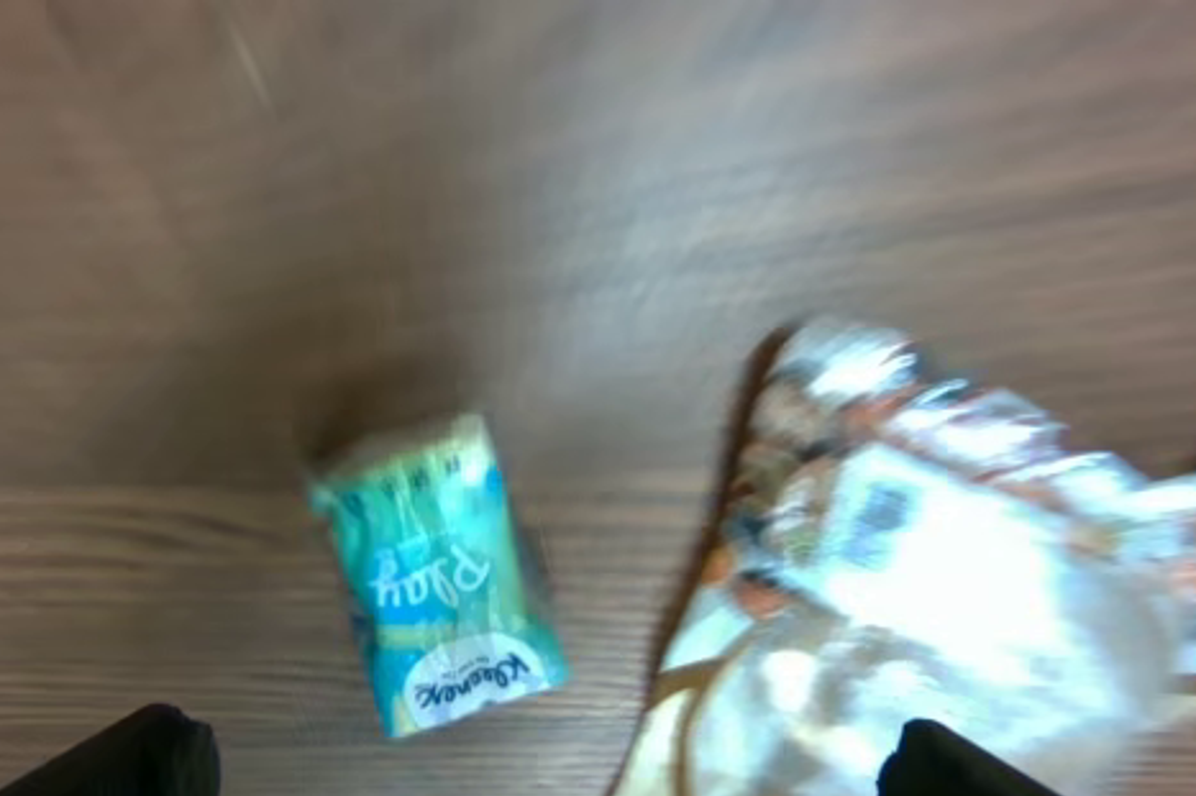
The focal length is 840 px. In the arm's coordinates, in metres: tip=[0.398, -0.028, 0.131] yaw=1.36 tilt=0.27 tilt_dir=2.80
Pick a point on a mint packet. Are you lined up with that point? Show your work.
Mint packet: at (411, 500)
Spot straight below the gripper: (520, 490)
Error right in the picture ≈ -0.027 m
Error up in the picture ≈ 0.006 m
Picture right, in the arm's axes = (cos(yaw), sin(yaw)) = (cos(1.36), sin(1.36)) = (0.209, 0.978)
Picture up, in the arm's axes = (-sin(yaw), cos(yaw)) = (-0.978, 0.209)
Move = error right · picture right + error up · picture up = -0.027 · (0.209, 0.978) + 0.006 · (-0.978, 0.209) = (-0.012, -0.025) m
New position = tip + move = (0.398, -0.028) + (-0.012, -0.025) = (0.386, -0.053) m
Distance to move = √((-0.012)² + (-0.025)²) = 0.028 m
Lined up (within 0.02 m)? 0.028 ≥ 0.02, so no
